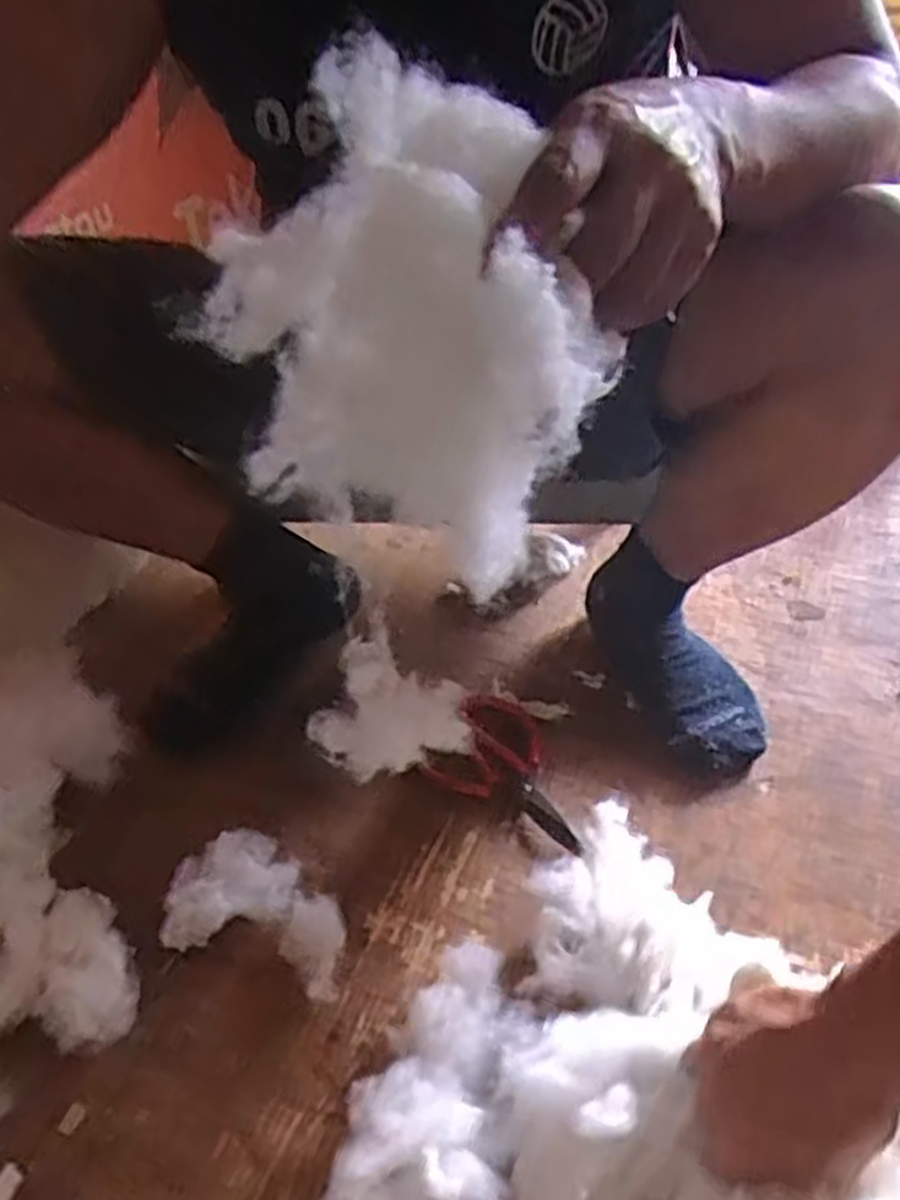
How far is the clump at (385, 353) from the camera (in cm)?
38.3
